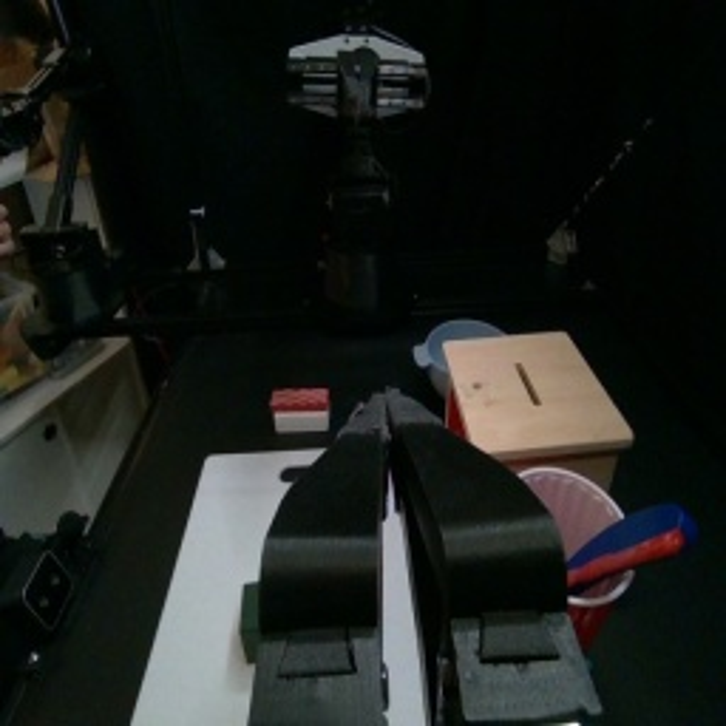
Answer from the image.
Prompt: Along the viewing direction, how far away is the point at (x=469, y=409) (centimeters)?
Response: Close to 44 cm.

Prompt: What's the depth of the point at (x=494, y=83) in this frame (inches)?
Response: The depth is 32 in.

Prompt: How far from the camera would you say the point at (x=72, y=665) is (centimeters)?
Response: Around 37 cm.

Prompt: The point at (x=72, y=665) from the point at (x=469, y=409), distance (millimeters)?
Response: approx 388 mm

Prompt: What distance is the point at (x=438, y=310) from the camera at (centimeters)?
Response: I'd say 78 cm.

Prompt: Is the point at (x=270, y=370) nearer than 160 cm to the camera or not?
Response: Yes

